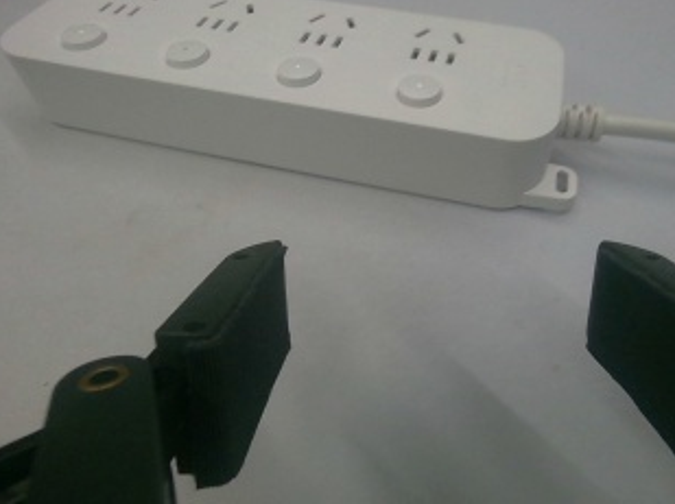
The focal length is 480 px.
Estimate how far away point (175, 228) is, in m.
0.16
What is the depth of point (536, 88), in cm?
15.8
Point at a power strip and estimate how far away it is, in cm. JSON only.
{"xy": [379, 97], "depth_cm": 15.5}
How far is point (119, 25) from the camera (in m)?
0.18
